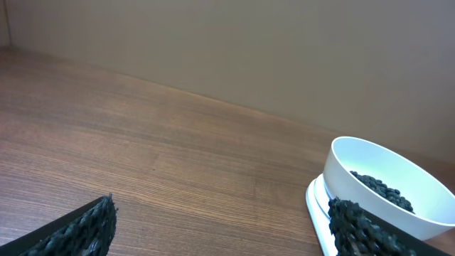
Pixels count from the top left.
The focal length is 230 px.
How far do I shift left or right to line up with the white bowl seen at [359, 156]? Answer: Roughly 22.1 centimeters to the right.
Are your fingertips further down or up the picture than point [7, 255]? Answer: The fingertips are further up in the picture.
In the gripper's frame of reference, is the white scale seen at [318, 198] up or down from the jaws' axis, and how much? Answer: Move the gripper 16.5 centimeters down.
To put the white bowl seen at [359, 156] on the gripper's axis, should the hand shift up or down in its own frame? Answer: Move the gripper down.
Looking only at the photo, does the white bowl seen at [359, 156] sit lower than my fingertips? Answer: No.
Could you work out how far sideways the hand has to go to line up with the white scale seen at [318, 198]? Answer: 13.1 centimeters to the right.
